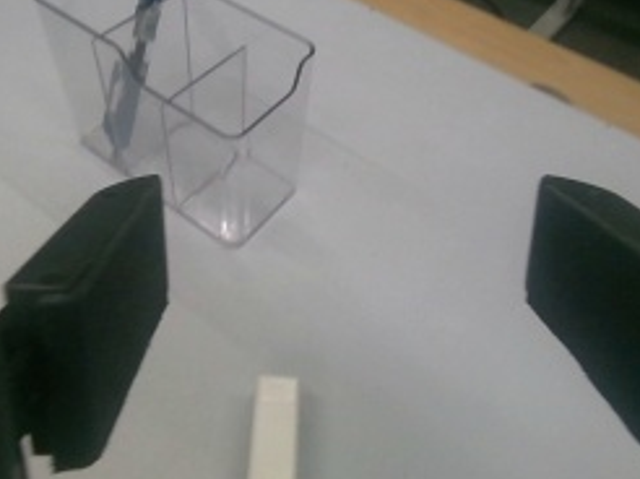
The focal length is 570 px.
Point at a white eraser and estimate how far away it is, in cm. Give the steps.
Location: (274, 399)
Edge pixels: (252, 431), (294, 433)
Size in pixels = sqrt((294 - 252)^2 + (433 - 431)^2) = 42 px
Physical size ≈ 1.7 cm
Distance from the camera = focal length * physical size / size in pixels = 570 * 1.7 / 42 = 23.1 cm
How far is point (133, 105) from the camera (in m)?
0.270
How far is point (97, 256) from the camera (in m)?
0.069
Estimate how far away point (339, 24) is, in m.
0.446
